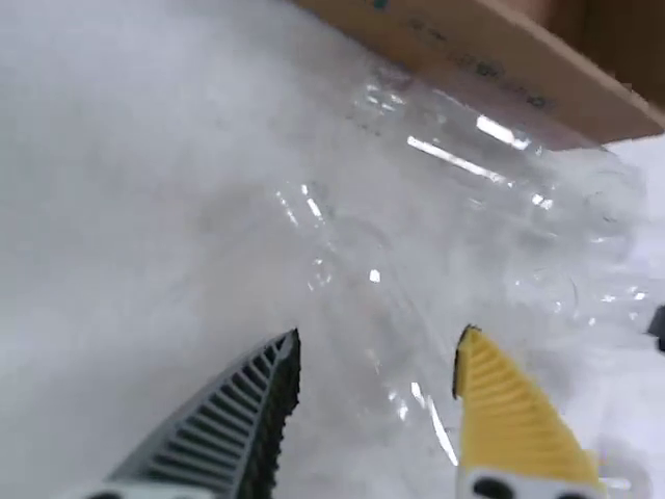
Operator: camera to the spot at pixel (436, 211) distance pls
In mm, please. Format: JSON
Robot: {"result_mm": 194}
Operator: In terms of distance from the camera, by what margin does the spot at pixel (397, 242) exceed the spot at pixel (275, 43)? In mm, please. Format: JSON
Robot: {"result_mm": 25}
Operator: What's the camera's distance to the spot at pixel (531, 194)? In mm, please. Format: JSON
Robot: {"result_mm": 215}
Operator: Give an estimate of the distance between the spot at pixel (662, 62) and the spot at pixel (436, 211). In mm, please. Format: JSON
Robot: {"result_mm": 97}
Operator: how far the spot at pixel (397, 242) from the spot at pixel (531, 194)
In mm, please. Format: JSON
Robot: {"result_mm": 74}
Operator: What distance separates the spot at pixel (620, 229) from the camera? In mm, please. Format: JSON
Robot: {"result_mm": 242}
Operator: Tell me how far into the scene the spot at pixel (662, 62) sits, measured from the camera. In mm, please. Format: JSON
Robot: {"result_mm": 171}
